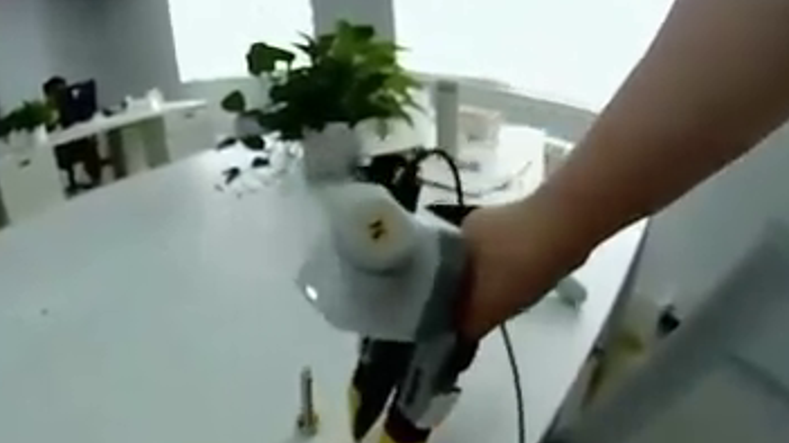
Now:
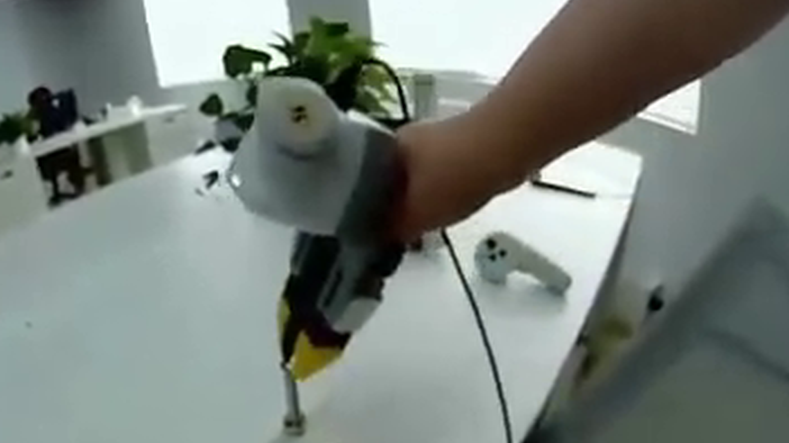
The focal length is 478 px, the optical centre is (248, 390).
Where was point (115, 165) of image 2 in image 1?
[133, 157]
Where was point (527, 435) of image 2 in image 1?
out of view
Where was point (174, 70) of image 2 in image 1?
[195, 65]
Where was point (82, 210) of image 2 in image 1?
[98, 201]
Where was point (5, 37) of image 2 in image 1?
[27, 25]
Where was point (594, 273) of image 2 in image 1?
[609, 288]
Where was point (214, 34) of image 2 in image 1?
[237, 30]
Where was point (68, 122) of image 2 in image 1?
[88, 113]
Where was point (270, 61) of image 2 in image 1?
[294, 60]
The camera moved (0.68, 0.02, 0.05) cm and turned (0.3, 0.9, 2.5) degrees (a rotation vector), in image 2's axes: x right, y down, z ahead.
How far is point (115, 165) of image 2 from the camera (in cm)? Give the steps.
Same point in image 1: (133, 157)
Lens distortion: too large to triangulate
Estimated depth: about 331.7 cm
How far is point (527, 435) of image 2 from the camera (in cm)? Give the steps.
Same point in image 1: out of view, so can't triangulate
Estimated depth: about 35.5 cm
